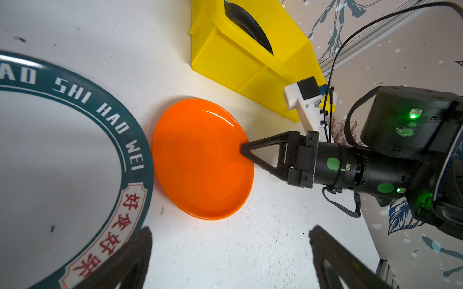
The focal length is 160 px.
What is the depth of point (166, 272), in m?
0.153
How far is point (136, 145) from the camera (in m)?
0.162
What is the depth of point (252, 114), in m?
0.336
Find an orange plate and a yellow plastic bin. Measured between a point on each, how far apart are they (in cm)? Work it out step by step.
Orange plate: at (205, 174), depth ≈ 21.2 cm
Yellow plastic bin: at (229, 57), depth ≈ 24.3 cm
Gap in the image plane ≈ 16.0 cm
Depth gap = 24.3 - 21.2 = 3.1 cm
Straight-line distance = √(gap in the image plane² + depth gap²) = √(16.0² + 3.1²) = 16.3 cm
